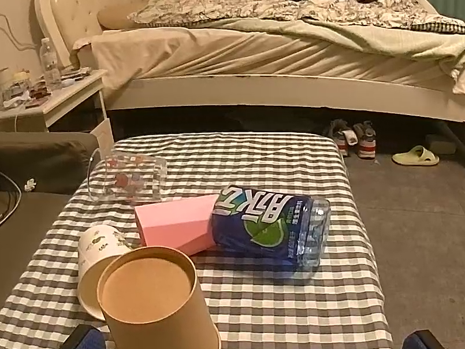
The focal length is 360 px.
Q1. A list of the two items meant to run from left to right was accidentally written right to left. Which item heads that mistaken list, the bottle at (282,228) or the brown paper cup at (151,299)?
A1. The bottle

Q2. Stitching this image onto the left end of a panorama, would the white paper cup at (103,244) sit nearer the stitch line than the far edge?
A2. No

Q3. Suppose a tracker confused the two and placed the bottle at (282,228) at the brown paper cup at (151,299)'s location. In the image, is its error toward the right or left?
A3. Left

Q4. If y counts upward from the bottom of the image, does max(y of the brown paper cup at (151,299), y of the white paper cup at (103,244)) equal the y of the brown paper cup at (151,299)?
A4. No

